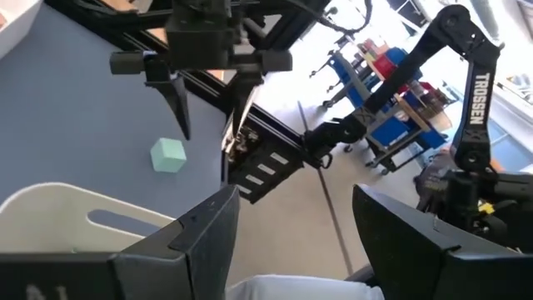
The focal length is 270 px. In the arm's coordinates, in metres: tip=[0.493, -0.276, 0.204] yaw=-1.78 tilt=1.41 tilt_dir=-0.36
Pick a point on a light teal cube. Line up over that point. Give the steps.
Light teal cube: at (168, 156)
Going straight down, the gripper lands: below the image
Offset right in the image ≈ -0.029 m
Offset up in the image ≈ 0.184 m
Image right, in the arm's axes = (cos(yaw), sin(yaw)) = (cos(-1.78), sin(-1.78)) = (-0.208, -0.978)
Image up, in the arm's axes = (-sin(yaw), cos(yaw)) = (0.978, -0.208)
Move = offset right × image right + offset up × image up = -0.029 × (-0.208, -0.978) + 0.184 × (0.978, -0.208) = (0.186, -0.010) m
Target = tip + move = (0.493, -0.276) + (0.186, -0.010) = (0.679, -0.286) m
Length of the move = √(0.186² + (-0.010)²) = 0.186 m
Already lined up (within 0.02 m)? 0.186 ≥ 0.02, so no
